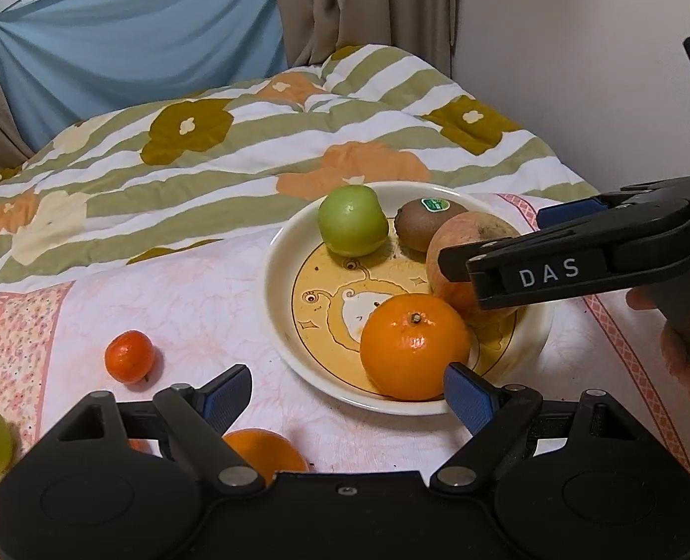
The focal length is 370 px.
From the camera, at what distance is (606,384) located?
0.207 m

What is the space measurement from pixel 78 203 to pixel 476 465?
905 mm

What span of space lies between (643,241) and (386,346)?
135 millimetres

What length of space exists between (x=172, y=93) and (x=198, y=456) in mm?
1494

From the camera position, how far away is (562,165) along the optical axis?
0.613 m

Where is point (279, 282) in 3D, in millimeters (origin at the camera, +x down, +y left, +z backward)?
(2, 46, -257)

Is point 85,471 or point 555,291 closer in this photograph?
point 85,471

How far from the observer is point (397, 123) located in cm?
74.3

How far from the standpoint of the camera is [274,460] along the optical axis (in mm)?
157

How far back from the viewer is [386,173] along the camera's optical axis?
0.664 meters

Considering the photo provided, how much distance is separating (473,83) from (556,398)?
4.226ft

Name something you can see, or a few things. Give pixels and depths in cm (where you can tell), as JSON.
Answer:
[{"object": "green apple", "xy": [352, 219], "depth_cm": 25.8}, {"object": "plate", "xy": [280, 308], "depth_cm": 24.3}, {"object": "red apple", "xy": [465, 232], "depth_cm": 21.0}, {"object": "kiwi", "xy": [426, 224]}, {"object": "small mandarin", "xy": [129, 355], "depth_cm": 21.3}, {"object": "pink cloth", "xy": [195, 299], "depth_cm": 27.6}]

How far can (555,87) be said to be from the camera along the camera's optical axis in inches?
31.75

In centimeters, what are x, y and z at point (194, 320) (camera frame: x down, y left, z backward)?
(3.1, 11.3, -26.2)

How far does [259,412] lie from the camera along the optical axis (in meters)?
0.214

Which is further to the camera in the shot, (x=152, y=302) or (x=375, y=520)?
(x=152, y=302)

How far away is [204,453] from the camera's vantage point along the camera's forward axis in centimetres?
6.9

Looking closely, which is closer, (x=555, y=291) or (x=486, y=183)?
(x=555, y=291)
